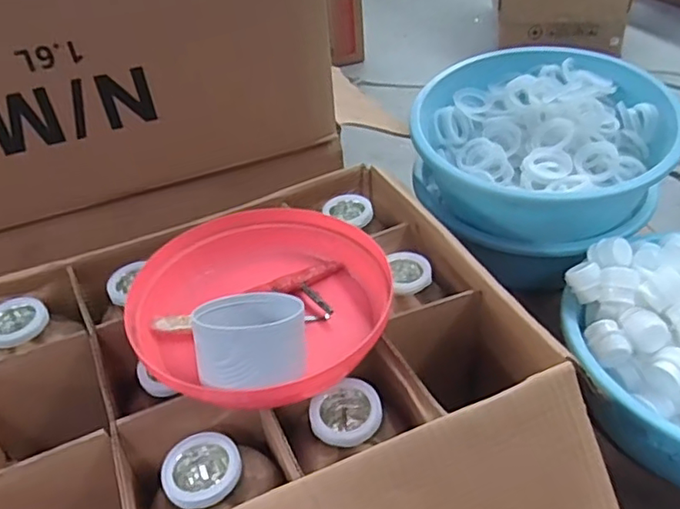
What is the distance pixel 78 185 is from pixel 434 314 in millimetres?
425

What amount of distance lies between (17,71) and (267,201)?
282 mm

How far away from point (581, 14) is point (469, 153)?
143.0cm

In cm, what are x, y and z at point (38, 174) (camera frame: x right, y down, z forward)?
(-32.7, -8.7, 67.0)

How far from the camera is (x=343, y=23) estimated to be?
81.37 inches

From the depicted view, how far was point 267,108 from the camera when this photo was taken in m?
0.739

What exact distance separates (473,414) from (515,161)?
51.1 centimetres

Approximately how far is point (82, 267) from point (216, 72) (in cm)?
26.2

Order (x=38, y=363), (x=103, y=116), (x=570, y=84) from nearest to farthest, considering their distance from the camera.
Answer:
(x=38, y=363)
(x=103, y=116)
(x=570, y=84)

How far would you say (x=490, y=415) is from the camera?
455 millimetres

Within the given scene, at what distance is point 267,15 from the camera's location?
2.234 feet

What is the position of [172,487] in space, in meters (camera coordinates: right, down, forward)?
(-0.124, 0.173, 0.450)

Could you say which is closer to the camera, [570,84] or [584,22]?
[570,84]

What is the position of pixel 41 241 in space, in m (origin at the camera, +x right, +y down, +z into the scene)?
(-0.346, -0.015, 0.713)

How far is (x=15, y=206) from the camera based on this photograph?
0.679m

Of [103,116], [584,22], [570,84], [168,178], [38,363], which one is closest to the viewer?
[38,363]

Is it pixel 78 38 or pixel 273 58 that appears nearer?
pixel 78 38

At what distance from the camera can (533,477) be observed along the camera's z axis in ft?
1.534

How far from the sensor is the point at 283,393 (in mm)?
489

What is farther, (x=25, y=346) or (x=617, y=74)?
(x=617, y=74)

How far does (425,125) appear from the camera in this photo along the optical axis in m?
0.871

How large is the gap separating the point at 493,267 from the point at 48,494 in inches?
24.05

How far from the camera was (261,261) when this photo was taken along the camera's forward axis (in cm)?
60.9
